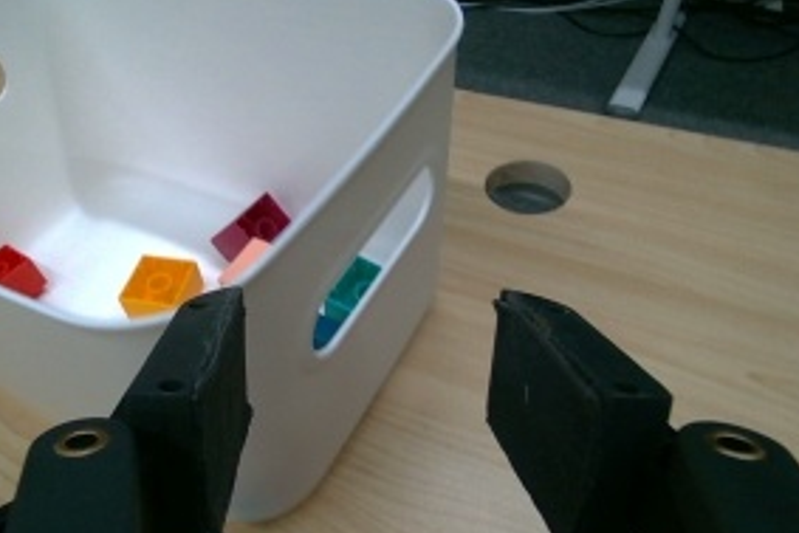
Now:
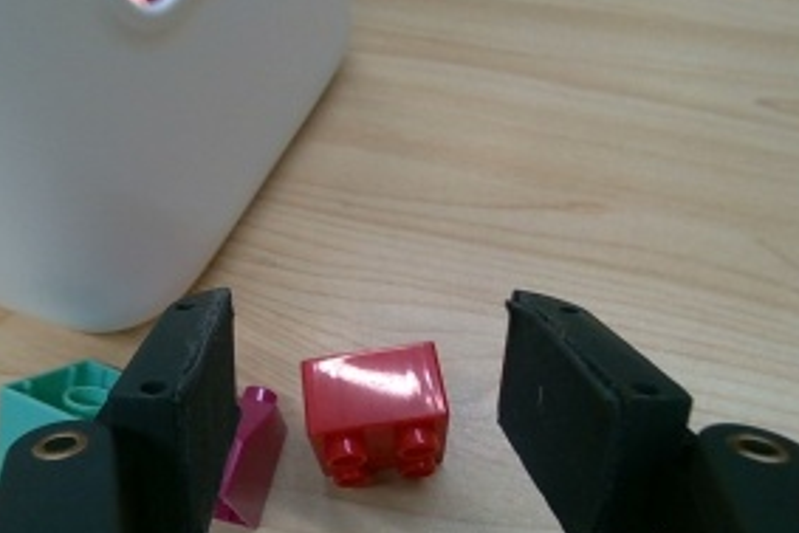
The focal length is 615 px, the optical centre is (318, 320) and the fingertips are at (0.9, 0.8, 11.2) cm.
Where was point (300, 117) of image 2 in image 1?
[398, 352]
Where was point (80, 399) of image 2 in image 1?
out of view
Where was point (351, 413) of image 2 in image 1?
out of view
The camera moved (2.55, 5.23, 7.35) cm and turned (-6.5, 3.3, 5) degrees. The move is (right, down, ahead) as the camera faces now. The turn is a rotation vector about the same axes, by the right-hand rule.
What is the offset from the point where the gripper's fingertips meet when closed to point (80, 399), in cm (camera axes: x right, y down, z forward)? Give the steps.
Match in image 1: out of view, so can't triangulate
Depth by eye ≈ 16.3 cm
Right of the camera = (x - centre x) * depth / focal length = (80 - 318) * 16.3 / 615 = -6.3 cm
Down from the camera = (y - centre y) * depth / focal length = (399 - 320) * 16.3 / 615 = 2.1 cm
From the fingertips = (right, down, depth) - fingertips = (-6.3, 2.1, 16.3) - (0.9, 0.8, 11.2) = (-7.2, 1.3, 5.1) cm
Between the fingers? no
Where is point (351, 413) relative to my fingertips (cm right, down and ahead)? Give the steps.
Match in image 1: out of view, so can't triangulate
Depth by eye ≈ 12.9 cm
Right of the camera = (x - centre x) * depth / focal length = (351 - 318) * 12.9 / 615 = 0.7 cm
Down from the camera = (y - centre y) * depth / focal length = (413 - 320) * 12.9 / 615 = 2.0 cm
From the fingertips = (right, down, depth) - fingertips = (0.7, 2.0, 12.9) - (0.9, 0.8, 11.2) = (-0.2, 1.2, 1.7) cm
Between the fingers? maybe
